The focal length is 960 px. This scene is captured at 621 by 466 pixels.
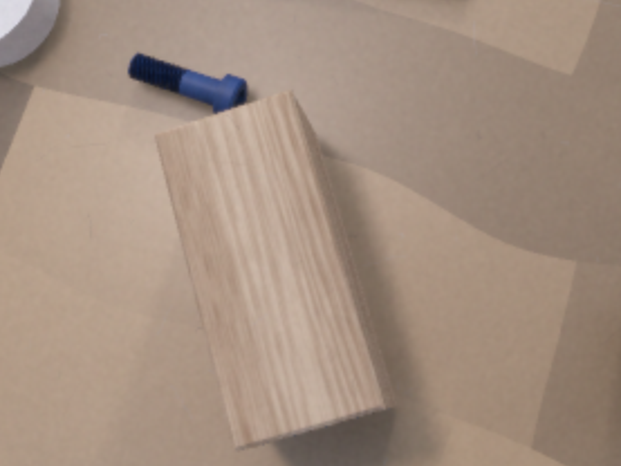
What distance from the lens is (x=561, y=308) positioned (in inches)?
9.92

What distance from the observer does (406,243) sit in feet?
0.855

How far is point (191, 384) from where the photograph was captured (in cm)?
26.4

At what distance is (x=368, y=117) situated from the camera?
0.268 metres

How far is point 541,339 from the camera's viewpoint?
25.2 cm

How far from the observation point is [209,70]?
0.910 feet

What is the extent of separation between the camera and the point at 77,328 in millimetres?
271

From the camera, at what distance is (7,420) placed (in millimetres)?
270
